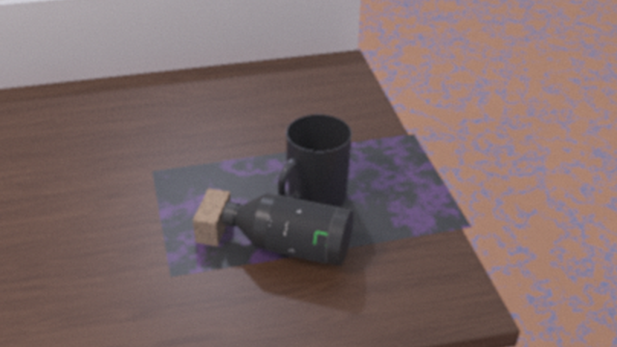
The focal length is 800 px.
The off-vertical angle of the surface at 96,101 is 90°.
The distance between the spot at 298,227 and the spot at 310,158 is 100 mm.
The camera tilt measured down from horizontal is 38°.
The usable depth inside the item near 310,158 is 97 mm.
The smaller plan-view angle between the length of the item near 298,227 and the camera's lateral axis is 17°.
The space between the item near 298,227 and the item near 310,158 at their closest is 6 mm.
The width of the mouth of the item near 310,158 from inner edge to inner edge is 81 mm.
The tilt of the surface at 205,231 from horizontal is 90°.
